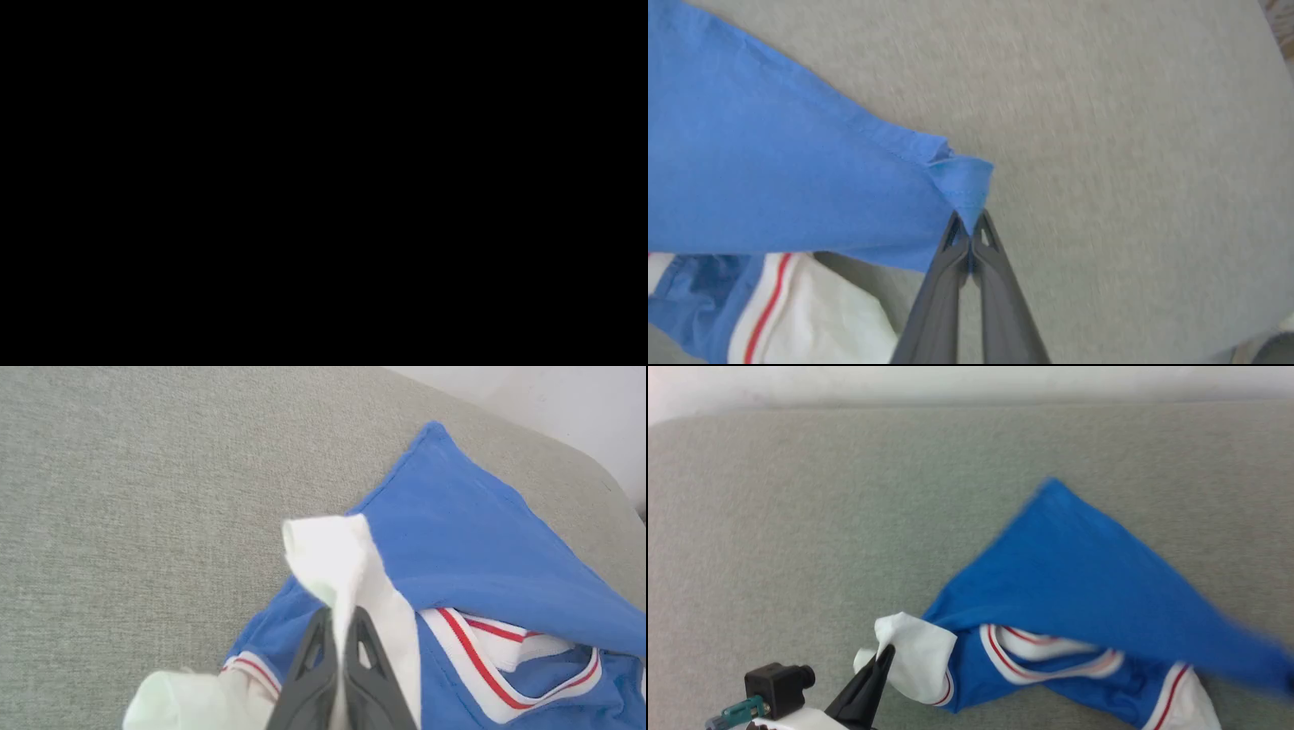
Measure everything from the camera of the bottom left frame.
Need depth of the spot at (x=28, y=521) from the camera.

The spot at (x=28, y=521) is at a depth of 17.9 centimeters.

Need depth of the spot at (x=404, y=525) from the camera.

The spot at (x=404, y=525) is at a depth of 26.8 centimeters.

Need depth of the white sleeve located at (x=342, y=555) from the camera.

The white sleeve located at (x=342, y=555) is at a depth of 10.1 centimeters.

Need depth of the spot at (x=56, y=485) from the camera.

The spot at (x=56, y=485) is at a depth of 19.3 centimeters.

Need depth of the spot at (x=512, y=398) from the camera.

The spot at (x=512, y=398) is at a depth of 65.1 centimeters.

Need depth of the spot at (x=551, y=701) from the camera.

The spot at (x=551, y=701) is at a depth of 22.8 centimeters.

